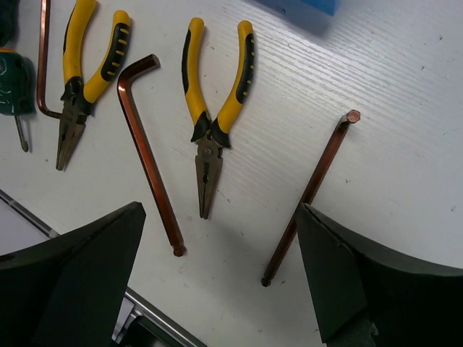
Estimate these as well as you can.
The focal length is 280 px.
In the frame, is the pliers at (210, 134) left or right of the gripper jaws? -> left
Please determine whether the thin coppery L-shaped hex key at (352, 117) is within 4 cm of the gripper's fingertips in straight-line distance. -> no
